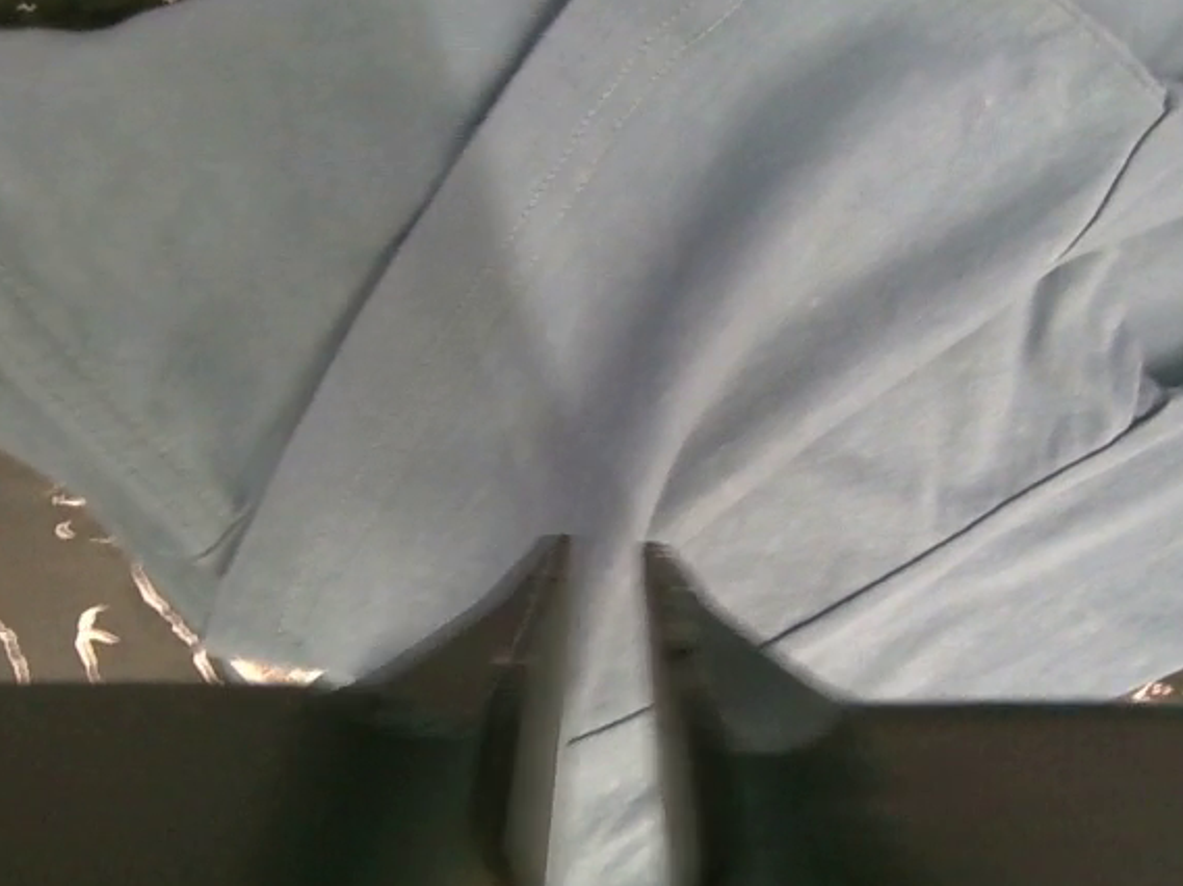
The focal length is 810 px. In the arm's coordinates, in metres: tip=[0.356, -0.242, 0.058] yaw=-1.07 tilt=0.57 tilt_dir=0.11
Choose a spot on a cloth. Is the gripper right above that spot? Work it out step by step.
Cloth: at (843, 273)
Spot straight below the gripper: (562, 476)
Error right in the image ≈ 0.064 m
Error up in the image ≈ 0.047 m
Image right, in the arm's axes = (cos(yaw), sin(yaw)) = (cos(-1.07), sin(-1.07)) = (0.480, -0.877)
Image up, in the arm's axes = (-sin(yaw), cos(yaw)) = (0.877, 0.480)
Move = error right * image right + error up * image up = 0.064 * (0.480, -0.877) + 0.047 * (0.877, 0.480) = (0.072, -0.034) m
Goal = tip + move = (0.356, -0.242) + (0.072, -0.034) = (0.428, -0.276) m
Distance to move = sqrt(0.072^2 + (-0.034)^2) = 0.080 m
Lined up (within 0.02 m)? 0.080 >= 0.02, so no
